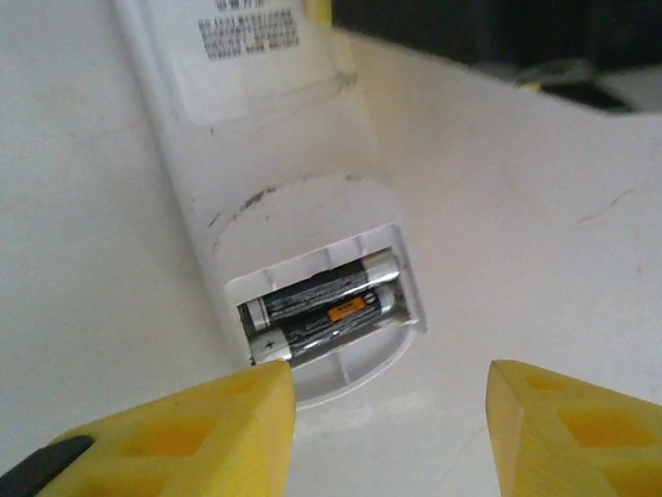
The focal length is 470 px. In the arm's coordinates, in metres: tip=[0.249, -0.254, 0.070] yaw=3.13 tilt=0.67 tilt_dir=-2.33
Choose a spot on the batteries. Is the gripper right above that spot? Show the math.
Batteries: pixel (328, 312)
Spot straight below the gripper: (328, 345)
Gap right in the image ≈ 0.000 m
Gap up in the image ≈ 0.008 m
Image right, in the arm's axes = (cos(yaw), sin(yaw)) = (cos(3.13), sin(3.13)) = (-1.000, 0.012)
Image up, in the arm's axes = (-sin(yaw), cos(yaw)) = (-0.012, -1.000)
Move = gap right · image right + gap up · image up = 0.000 · (-1.000, 0.012) + 0.008 · (-0.012, -1.000) = (0.000, -0.008) m
New position = tip + move = (0.249, -0.254) + (0.000, -0.008) = (0.249, -0.262) m
Length of the move = √(0.000² + (-0.008)²) = 0.008 m
Lined up (within 0.02 m)? 0.008 < 0.02, so yes
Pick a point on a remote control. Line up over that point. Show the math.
Remote control: pixel (275, 163)
Spot straight below the gripper: (328, 345)
Gap right in the image ≈ -0.015 m
Gap up in the image ≈ 0.047 m
Image right, in the arm's axes = (cos(yaw), sin(yaw)) = (cos(3.13), sin(3.13)) = (-1.000, 0.012)
Image up, in the arm's axes = (-sin(yaw), cos(yaw)) = (-0.012, -1.000)
Move = gap right · image right + gap up · image up = -0.015 · (-1.000, 0.012) + 0.047 · (-0.012, -1.000) = (0.014, -0.047) m
New position = tip + move = (0.249, -0.254) + (0.014, -0.047) = (0.263, -0.301) m
Length of the move = √(0.014² + (-0.047)²) = 0.049 m
Lined up before moving (within 0.02 m)? 0.049 ≥ 0.02, so no
